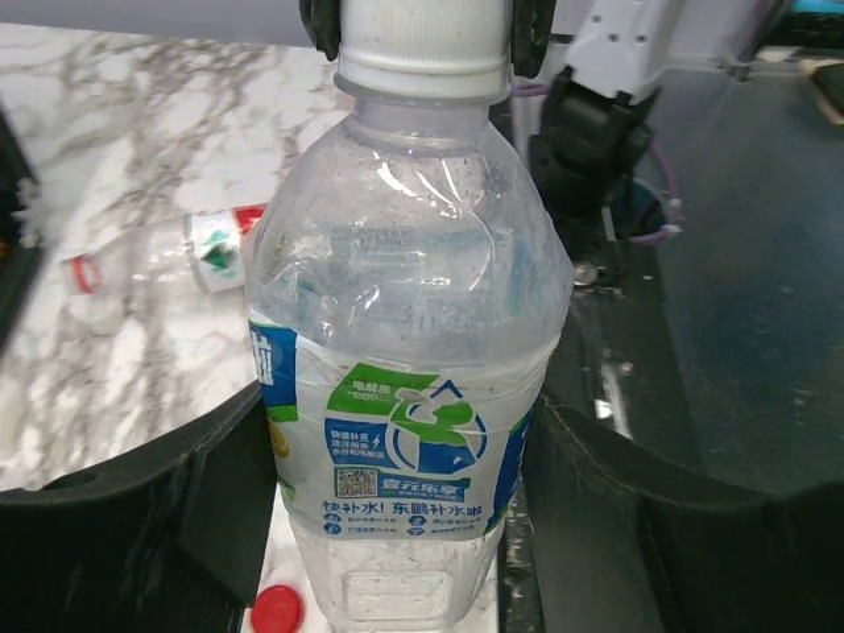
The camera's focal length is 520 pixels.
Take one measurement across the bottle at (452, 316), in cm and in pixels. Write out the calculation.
True size ≈ 6.3 cm
Edges: (248, 316), (566, 316)
Apparent size = 566 - 248 = 318 px
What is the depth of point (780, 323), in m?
0.46
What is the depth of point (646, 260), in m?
0.49
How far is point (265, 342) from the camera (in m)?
0.10
